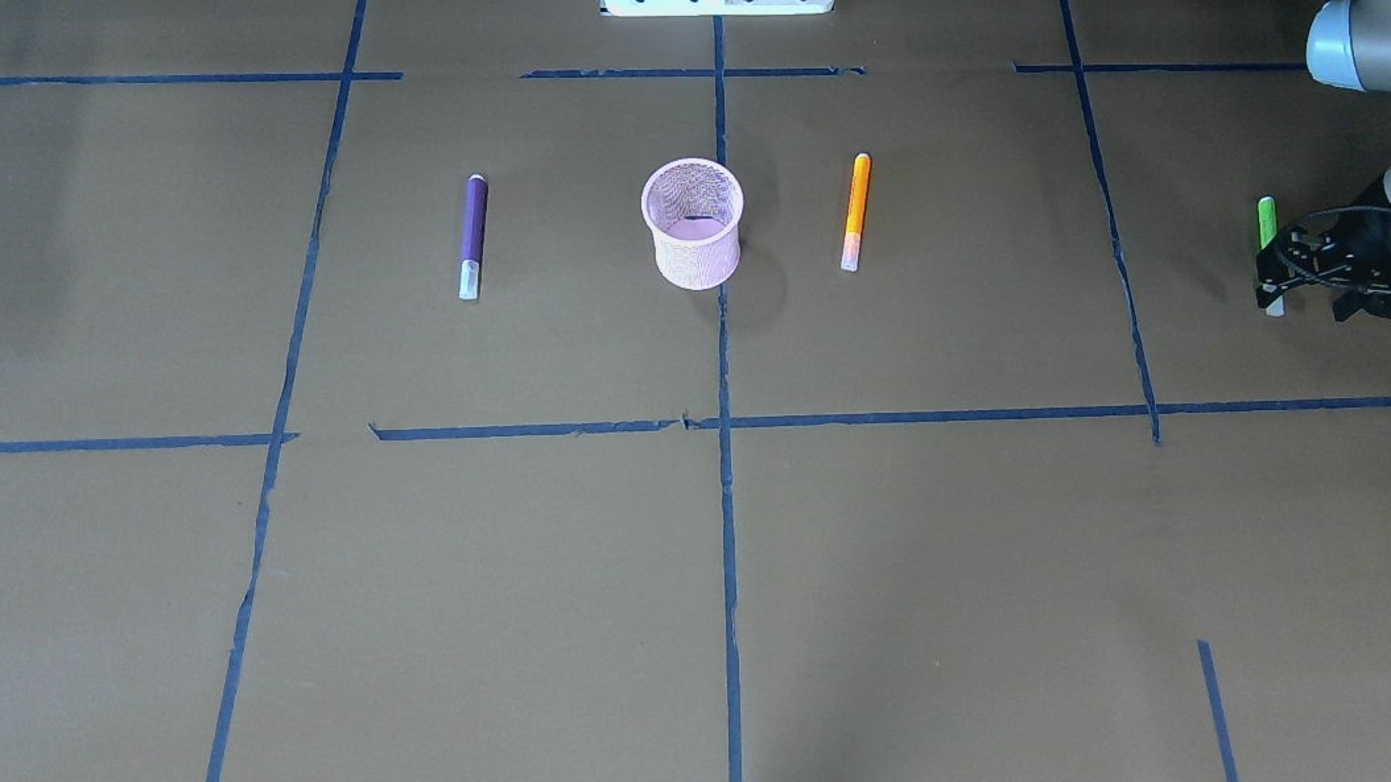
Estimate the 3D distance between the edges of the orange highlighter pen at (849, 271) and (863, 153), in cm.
13.0
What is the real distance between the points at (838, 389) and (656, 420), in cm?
17.1
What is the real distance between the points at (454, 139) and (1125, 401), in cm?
72.4
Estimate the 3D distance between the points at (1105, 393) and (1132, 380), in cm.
3.3
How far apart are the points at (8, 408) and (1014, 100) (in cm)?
101.7
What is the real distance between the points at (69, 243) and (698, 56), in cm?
64.8
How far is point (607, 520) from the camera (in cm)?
79.9
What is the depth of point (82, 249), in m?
0.879
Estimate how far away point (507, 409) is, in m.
0.833
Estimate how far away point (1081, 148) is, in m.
0.980
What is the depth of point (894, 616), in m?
0.775
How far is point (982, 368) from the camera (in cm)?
87.2
